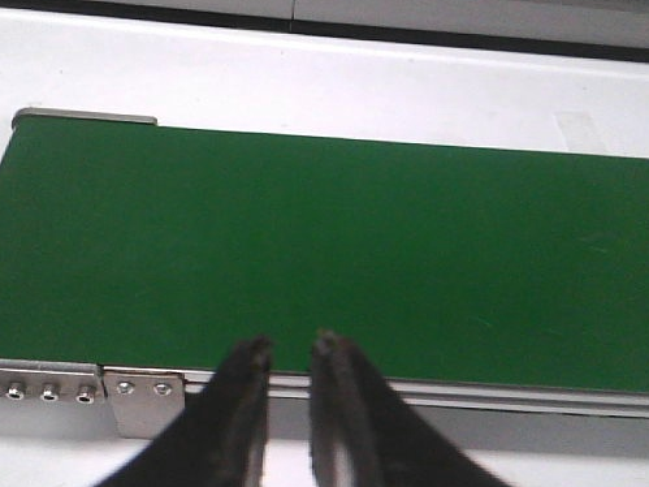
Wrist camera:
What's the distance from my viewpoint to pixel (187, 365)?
Approximately 270 millimetres
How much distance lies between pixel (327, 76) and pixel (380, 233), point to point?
Approximately 224 millimetres
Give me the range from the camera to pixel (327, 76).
Approximately 509 millimetres
